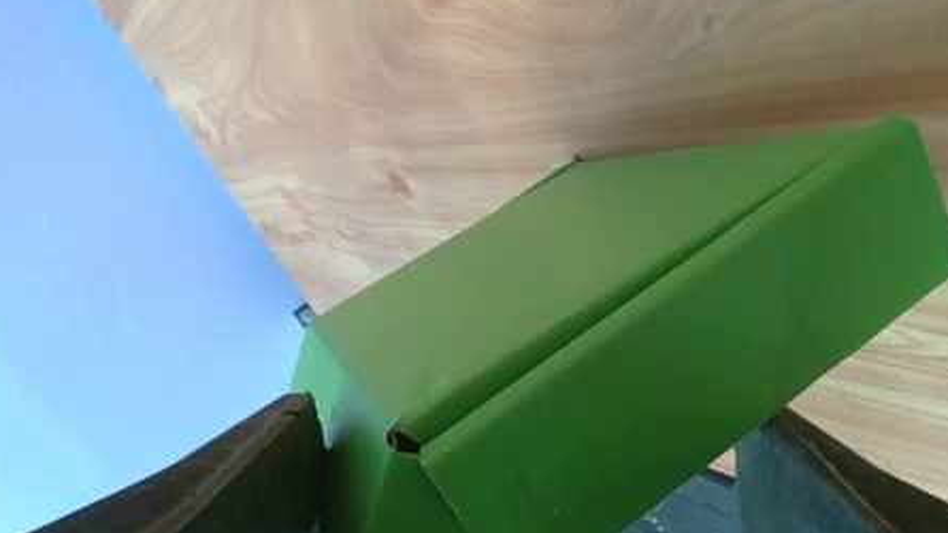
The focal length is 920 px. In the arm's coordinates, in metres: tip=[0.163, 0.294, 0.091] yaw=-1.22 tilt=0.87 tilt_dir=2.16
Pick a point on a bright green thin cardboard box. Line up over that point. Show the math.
Bright green thin cardboard box: at (552, 367)
Going straight down, the gripper lands at: (810, 165)
Offset right in the picture ≈ 0.012 m (measured in the arm's xy plane; from this camera angle, the point appears left of the landing spot)
Offset up in the picture ≈ 0.036 m (measured in the arm's xy plane; from this camera angle, the point appears below the landing spot)
Picture right, in the arm's axes = (cos(yaw), sin(yaw)) = (cos(-1.22), sin(-1.22)) = (0.344, -0.939)
Picture up, in the arm's axes = (-sin(yaw), cos(yaw)) = (0.939, 0.344)
Move = offset right × picture right + offset up × picture up = 0.012 × (0.344, -0.939) + 0.036 × (0.939, 0.344) = (0.038, 0.001) m
Target = tip + move = (0.163, 0.294) + (0.038, 0.001) = (0.201, 0.295) m
Distance to move = √(0.038² + 0.001²) = 0.038 m
Lined up already (within 0.02 m)? 0.038 ≥ 0.02, so no
